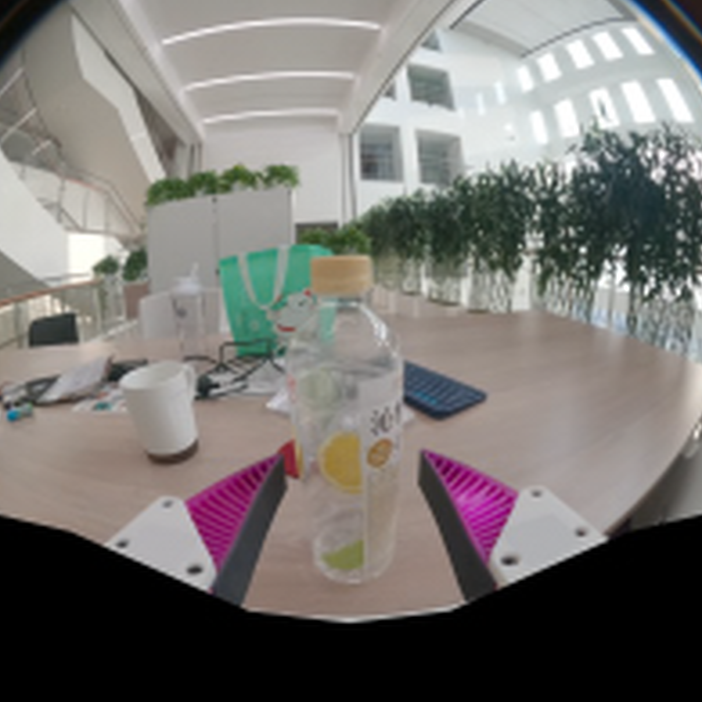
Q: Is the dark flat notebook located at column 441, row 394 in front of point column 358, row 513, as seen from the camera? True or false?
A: false
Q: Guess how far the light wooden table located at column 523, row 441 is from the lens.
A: around 34.5 cm
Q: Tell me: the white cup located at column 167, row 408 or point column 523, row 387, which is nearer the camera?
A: the white cup located at column 167, row 408
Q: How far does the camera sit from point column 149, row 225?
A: around 249.9 cm
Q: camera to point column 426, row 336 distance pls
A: around 88.2 cm
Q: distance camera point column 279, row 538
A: around 23.1 cm
